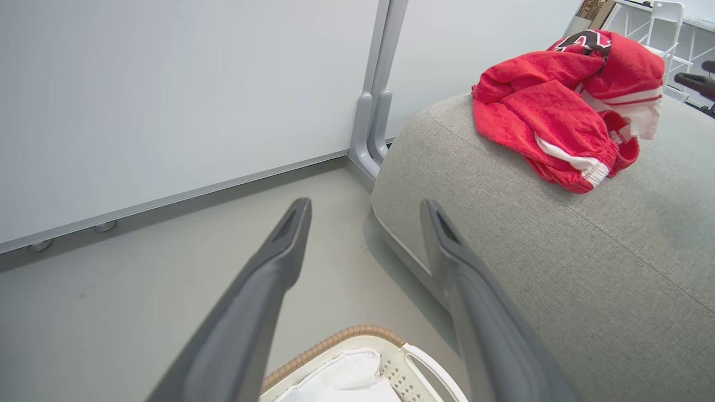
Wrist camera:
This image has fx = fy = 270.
**Question:** Does the garment stretch wider than 10cm? (Y/N)
**Answer:** Y.

